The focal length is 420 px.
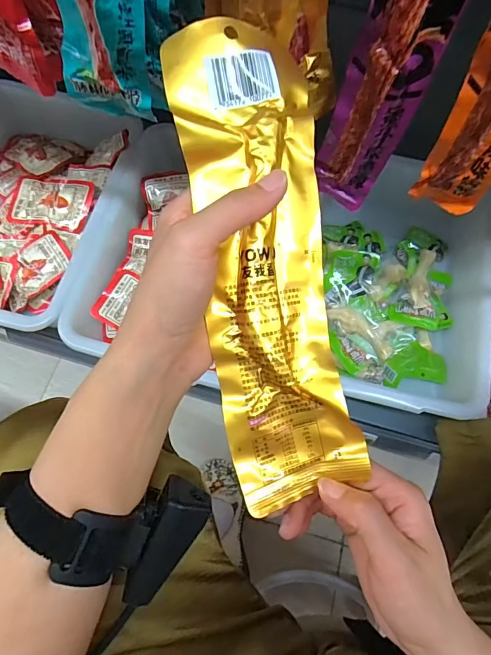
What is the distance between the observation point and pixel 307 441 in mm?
249

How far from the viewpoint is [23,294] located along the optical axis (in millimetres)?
615

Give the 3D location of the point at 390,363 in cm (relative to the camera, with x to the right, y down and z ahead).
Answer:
(20.5, 5.0, 59.0)

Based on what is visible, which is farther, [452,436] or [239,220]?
[452,436]

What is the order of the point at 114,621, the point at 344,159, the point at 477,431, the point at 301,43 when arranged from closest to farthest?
the point at 114,621 → the point at 301,43 → the point at 344,159 → the point at 477,431

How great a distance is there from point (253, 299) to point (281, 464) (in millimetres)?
101

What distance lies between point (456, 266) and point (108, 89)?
558 millimetres

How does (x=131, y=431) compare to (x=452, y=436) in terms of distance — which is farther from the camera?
(x=452, y=436)

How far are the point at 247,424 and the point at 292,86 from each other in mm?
184

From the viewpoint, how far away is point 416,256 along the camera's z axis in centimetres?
67.5

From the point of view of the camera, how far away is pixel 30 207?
2.104 feet

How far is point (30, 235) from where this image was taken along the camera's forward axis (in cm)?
64.3

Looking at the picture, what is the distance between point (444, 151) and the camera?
16.34 inches

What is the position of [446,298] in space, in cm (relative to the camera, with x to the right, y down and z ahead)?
(31.6, -4.6, 65.5)

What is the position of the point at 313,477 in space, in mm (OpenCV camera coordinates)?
(41, 91, 251)

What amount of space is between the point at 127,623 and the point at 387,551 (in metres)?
0.18

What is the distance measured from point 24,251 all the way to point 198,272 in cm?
54.3

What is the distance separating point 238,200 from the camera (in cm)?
19.9

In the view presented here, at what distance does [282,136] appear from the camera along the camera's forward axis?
21.8 centimetres

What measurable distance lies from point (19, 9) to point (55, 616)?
0.41 meters

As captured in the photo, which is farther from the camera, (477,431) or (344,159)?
(477,431)

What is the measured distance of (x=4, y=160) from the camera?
2.303 ft

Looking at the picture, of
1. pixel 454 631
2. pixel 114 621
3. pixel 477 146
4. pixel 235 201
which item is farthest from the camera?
pixel 477 146
